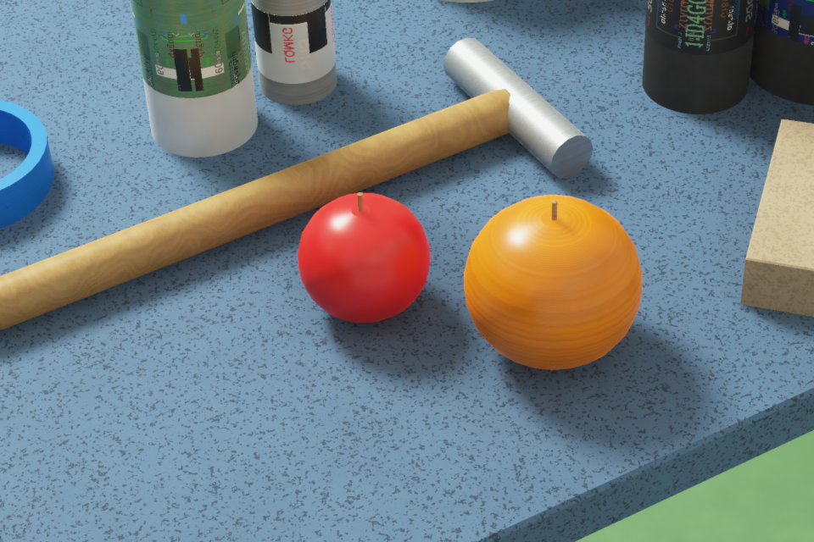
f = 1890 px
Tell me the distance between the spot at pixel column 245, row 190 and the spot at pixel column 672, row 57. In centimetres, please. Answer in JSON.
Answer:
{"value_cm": 24.8}
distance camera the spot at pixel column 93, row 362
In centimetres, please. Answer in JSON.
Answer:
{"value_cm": 91.6}
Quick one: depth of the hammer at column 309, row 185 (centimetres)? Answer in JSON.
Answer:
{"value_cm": 98.1}
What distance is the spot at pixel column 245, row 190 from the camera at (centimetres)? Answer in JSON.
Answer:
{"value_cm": 97.2}
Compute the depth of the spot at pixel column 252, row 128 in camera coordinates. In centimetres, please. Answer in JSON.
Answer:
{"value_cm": 104.8}
